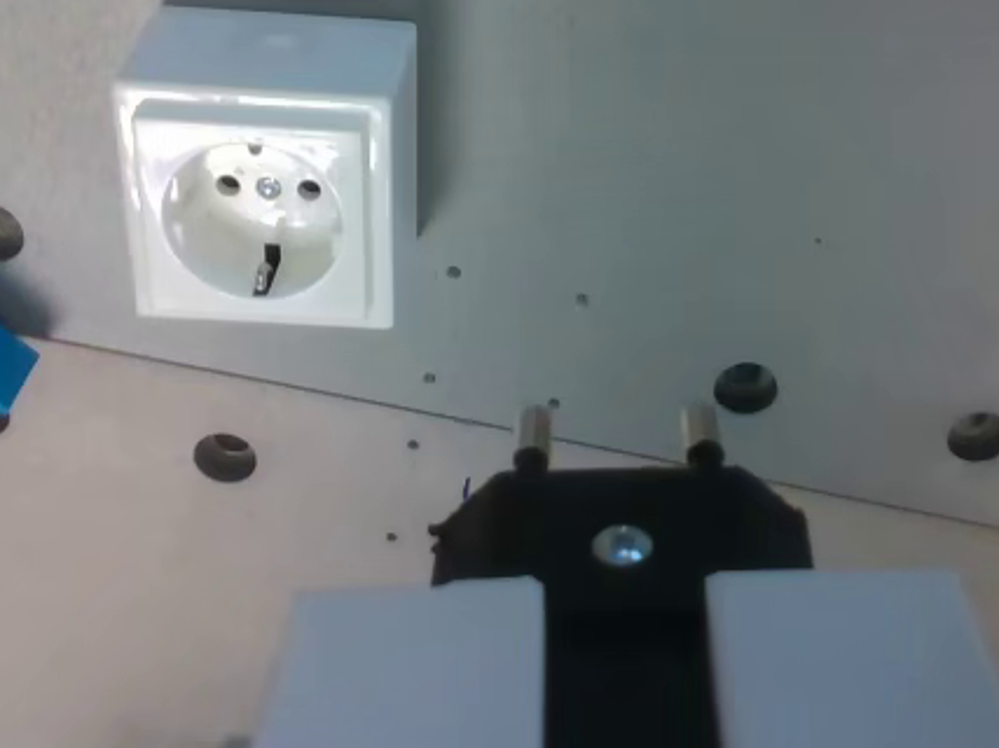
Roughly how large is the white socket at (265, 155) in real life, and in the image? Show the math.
True span ≈ 7.3 cm
Edge pixels: (256, 319), (273, 16)
Span in the image = √((273 - 256)² + (319 - 16)²) = 303 px
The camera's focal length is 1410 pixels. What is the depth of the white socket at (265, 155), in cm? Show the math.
Distance from the camera = focal length · true span / span in the image = 1410 · 7.3 / 303 = 34.0 cm
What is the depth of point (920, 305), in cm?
38.8
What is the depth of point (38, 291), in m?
0.385
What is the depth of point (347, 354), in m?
0.395
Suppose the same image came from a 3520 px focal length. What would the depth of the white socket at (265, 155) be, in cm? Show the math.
Distance from the camera = focal length · true span / span in the image = 3520 · 7.3 / 303 = 84.8 cm
